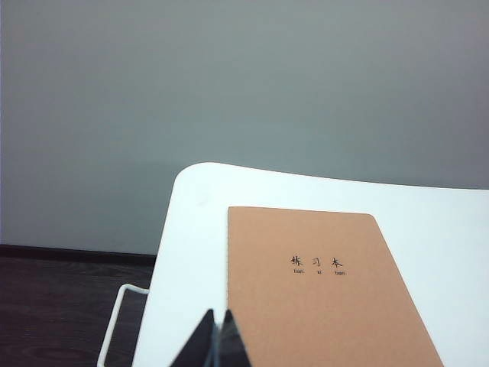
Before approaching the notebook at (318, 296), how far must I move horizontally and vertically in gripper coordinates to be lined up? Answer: 7.1 centimeters to the right, 17.3 centimeters down.
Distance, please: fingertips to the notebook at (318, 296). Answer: Roughly 25.4 centimeters.
